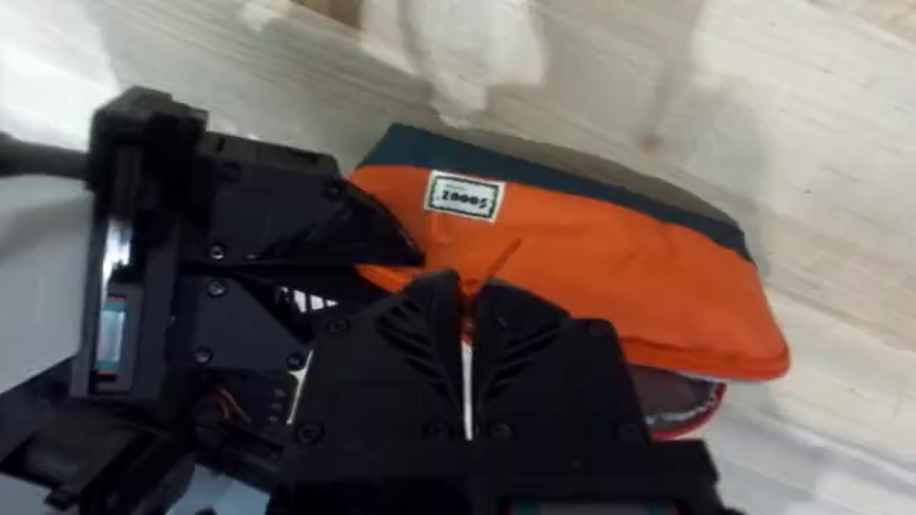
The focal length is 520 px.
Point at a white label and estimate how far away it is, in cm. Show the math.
Position in the image: (463, 195)
Endpoints: (426, 188), (499, 202)
Apparent size = √((499 - 426)² + (202 - 188)²) = 74 px
True size ≈ 3.6 cm
Distance from the camera = focal length · true size / apparent size = 520 · 3.6 / 74 = 25.3 cm
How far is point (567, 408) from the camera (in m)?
0.13
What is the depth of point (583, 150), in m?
0.28
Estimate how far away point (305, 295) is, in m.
0.22
